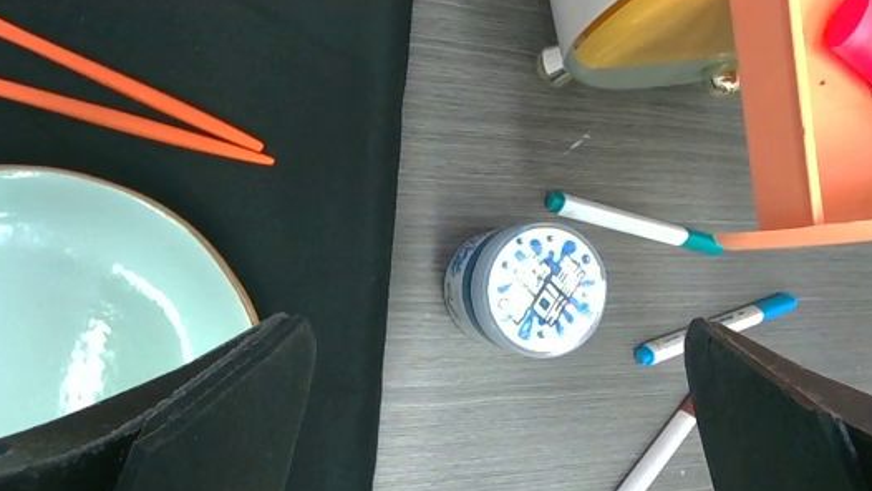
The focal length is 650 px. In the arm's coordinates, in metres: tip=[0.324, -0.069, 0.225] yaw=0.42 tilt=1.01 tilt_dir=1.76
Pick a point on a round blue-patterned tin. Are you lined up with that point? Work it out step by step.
Round blue-patterned tin: at (528, 287)
Where the gripper would land if lowered vertically: (370, 318)
Error right in the picture ≈ 0.063 m
Error up in the picture ≈ 0.013 m
Picture right, in the arm's axes = (cos(yaw), sin(yaw)) = (cos(0.42), sin(0.42)) = (0.913, 0.408)
Picture up, in the arm's axes = (-sin(yaw), cos(yaw)) = (-0.408, 0.913)
Move = error right × picture right + error up × picture up = 0.063 × (0.913, 0.408) + 0.013 × (-0.408, 0.913) = (0.052, 0.038) m
Goal = tip + move = (0.324, -0.069) + (0.052, 0.038) = (0.376, -0.031) m
Length of the move = √(0.052² + 0.038²) = 0.064 m
Lined up (within 0.02 m)? 0.064 ≥ 0.02, so no
